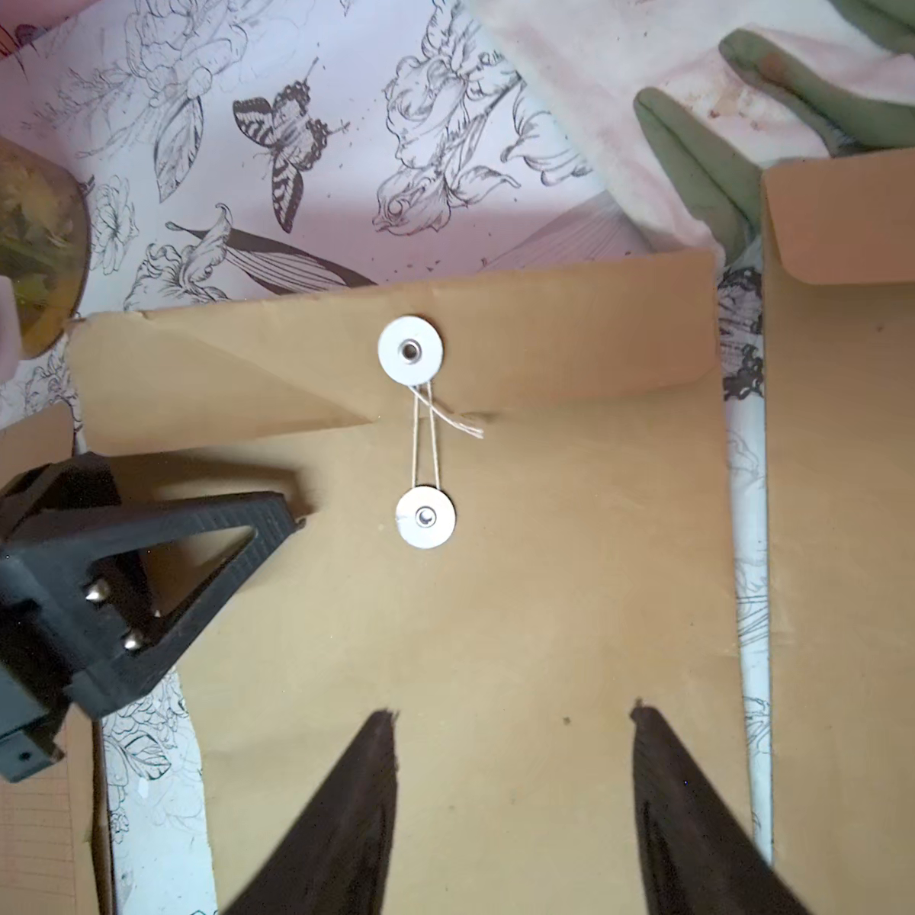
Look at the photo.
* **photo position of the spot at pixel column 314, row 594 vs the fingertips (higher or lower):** Higher
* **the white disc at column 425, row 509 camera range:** 20.9 cm
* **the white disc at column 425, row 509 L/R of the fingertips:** Left
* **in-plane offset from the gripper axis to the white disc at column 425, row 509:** Left 3.7 cm, down 2.6 cm
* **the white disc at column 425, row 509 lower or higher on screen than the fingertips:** Higher
